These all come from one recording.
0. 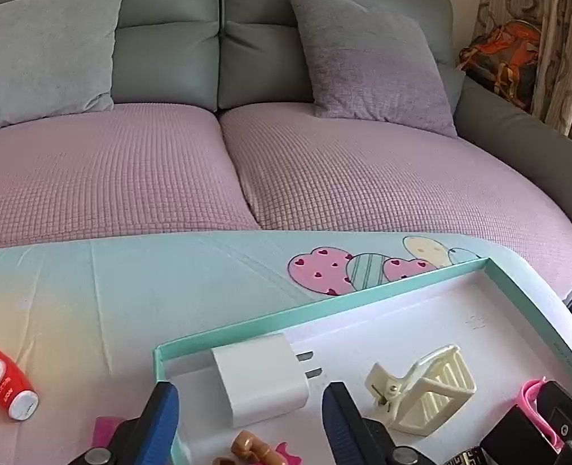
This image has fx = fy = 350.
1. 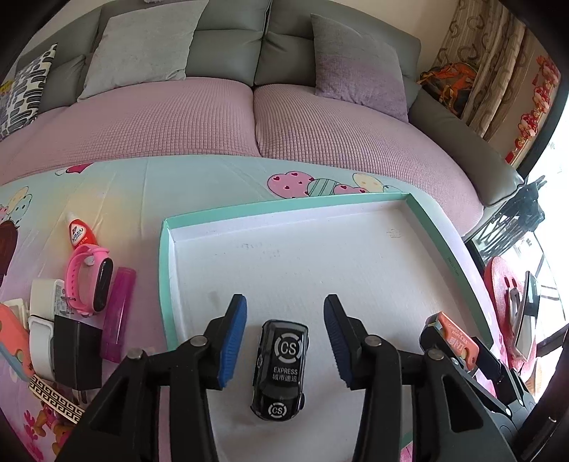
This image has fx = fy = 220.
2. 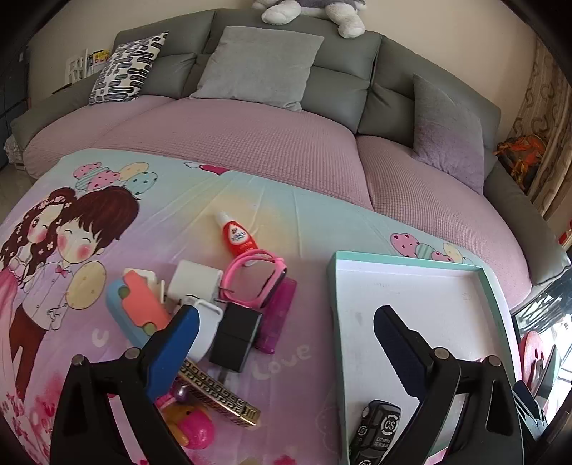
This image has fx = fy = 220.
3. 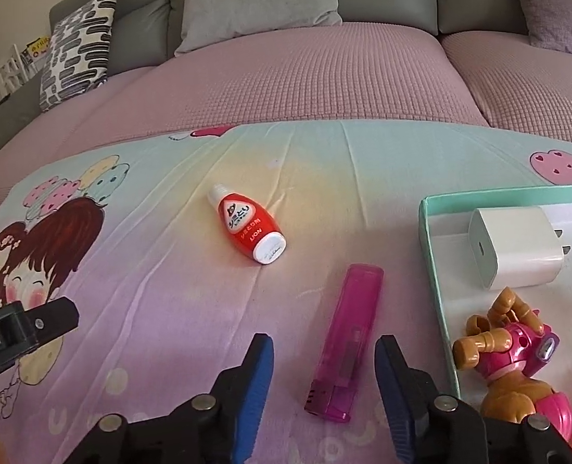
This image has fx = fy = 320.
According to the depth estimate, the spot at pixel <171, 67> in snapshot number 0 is 0.723 m from the camera.
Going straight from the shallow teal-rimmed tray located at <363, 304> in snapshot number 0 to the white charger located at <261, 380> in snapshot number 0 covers 0.094 m.
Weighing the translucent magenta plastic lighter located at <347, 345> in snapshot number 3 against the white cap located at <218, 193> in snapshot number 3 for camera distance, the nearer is the translucent magenta plastic lighter.
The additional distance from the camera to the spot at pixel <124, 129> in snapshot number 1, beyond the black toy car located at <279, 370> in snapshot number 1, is 0.166 m.
